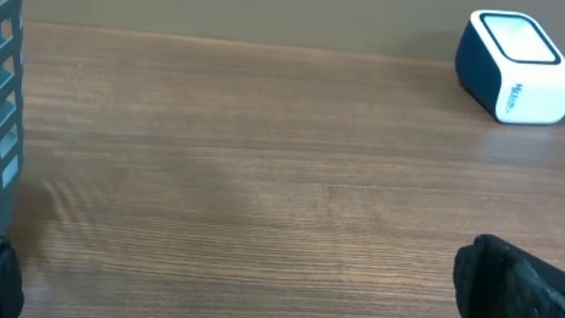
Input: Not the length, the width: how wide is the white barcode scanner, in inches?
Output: 5.6
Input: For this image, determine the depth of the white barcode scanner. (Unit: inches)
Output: 19.1
